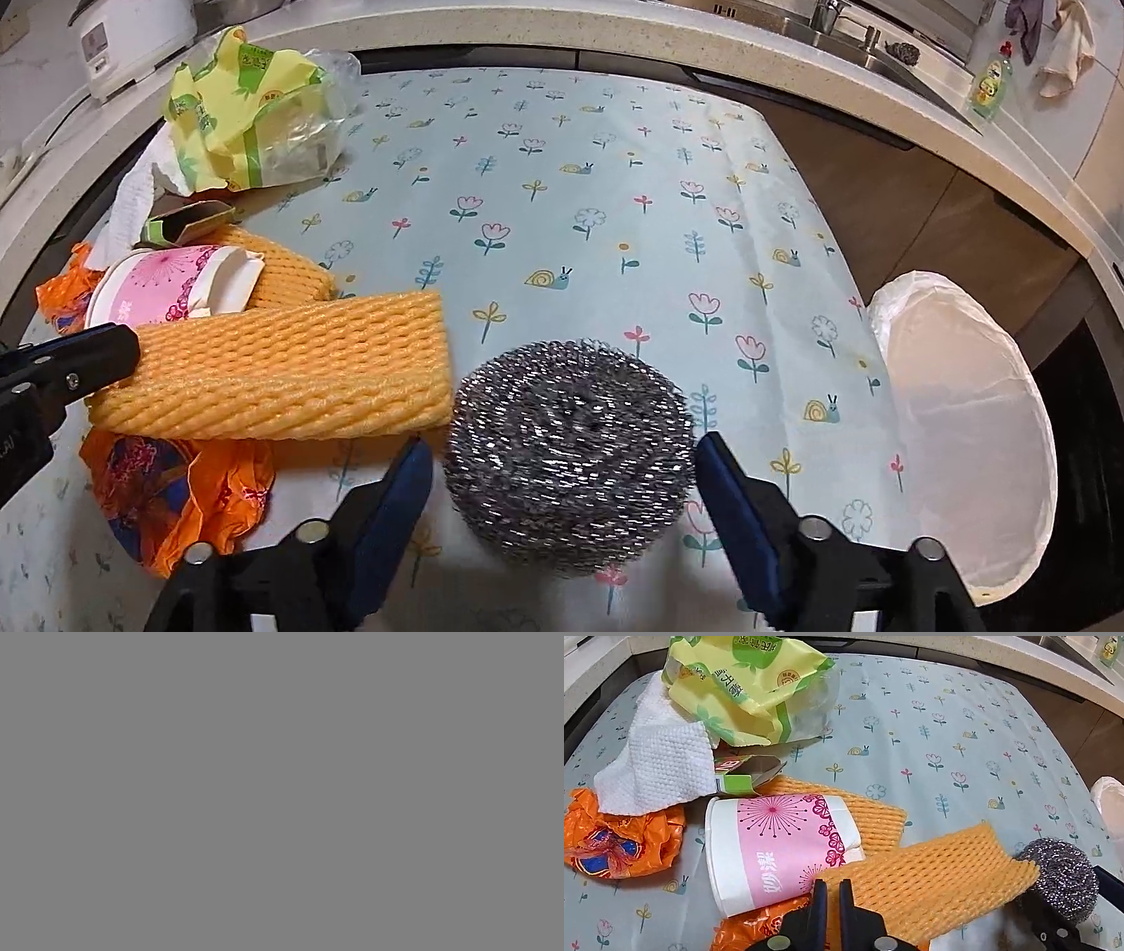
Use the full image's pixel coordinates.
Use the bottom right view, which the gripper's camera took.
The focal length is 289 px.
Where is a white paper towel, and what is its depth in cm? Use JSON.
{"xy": [659, 771], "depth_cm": 17.7}
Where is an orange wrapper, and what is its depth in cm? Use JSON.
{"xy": [748, 930], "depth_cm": 14.3}
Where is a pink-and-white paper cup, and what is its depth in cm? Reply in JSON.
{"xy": [781, 845], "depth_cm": 14.9}
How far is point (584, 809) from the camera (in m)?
0.184
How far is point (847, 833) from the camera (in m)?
0.161
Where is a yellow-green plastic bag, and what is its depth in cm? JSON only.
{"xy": [743, 682], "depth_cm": 21.3}
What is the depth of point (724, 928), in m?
0.155
